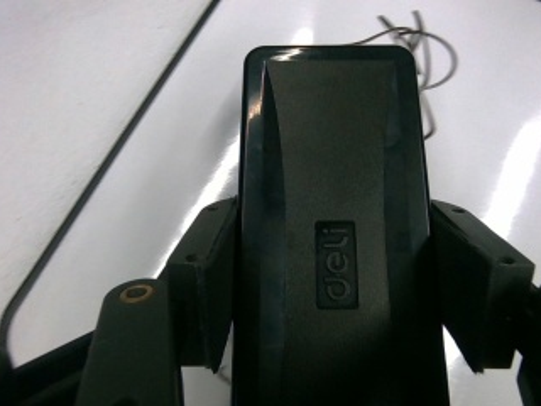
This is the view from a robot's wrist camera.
The depth of the scribble near [416, 41] is 13.7 cm.
The distance between the camera and point [423, 75] comes out to 13.3 cm.
The depth at point [151, 104] is 14.2 cm.
When point [100, 78] and point [281, 239] are compared by camera distance, the farther is point [100, 78].
